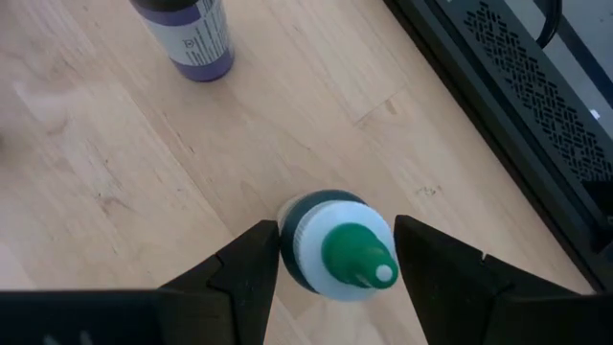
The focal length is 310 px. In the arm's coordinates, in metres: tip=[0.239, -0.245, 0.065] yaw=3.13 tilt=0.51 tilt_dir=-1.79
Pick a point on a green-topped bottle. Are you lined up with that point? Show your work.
Green-topped bottle: at (337, 243)
Going straight down, the gripper lands at: (337, 226)
Offset right in the picture ≈ -0.006 m
Offset up in the picture ≈ -0.003 m
Picture right, in the arm's axes = (cos(yaw), sin(yaw)) = (cos(3.13), sin(3.13)) = (-1.000, 0.012)
Picture up, in the arm's axes = (-sin(yaw), cos(yaw)) = (-0.012, -1.000)
Move = offset right × picture right + offset up × picture up = -0.006 × (-1.000, 0.012) + (-0.003) × (-0.012, -1.000) = (0.006, 0.003) m
New position = tip + move = (0.239, -0.245) + (0.006, 0.003) = (0.245, -0.242) m
Distance to move = √(0.006² + 0.003²) = 0.007 m
Lined up (within 0.02 m)? 0.007 < 0.02, so yes
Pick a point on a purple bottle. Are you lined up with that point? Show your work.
Purple bottle: at (187, 34)
Going straight down, the gripper lands at: (337, 226)
Offset right in the picture ≈ -0.058 m
Offset up in the picture ≈ 0.076 m
Picture right, in the arm's axes = (cos(yaw), sin(yaw)) = (cos(3.13), sin(3.13)) = (-1.000, 0.012)
Picture up, in the arm's axes = (-sin(yaw), cos(yaw)) = (-0.012, -1.000)
Move = offset right × picture right + offset up × picture up = -0.058 × (-1.000, 0.012) + 0.076 × (-0.012, -1.000) = (0.057, -0.077) m
New position = tip + move = (0.239, -0.245) + (0.057, -0.077) = (0.296, -0.322) m
Distance to move = √(0.057² + (-0.077)²) = 0.096 m
Lined up (within 0.02 m)? 0.096 ≥ 0.02, so no
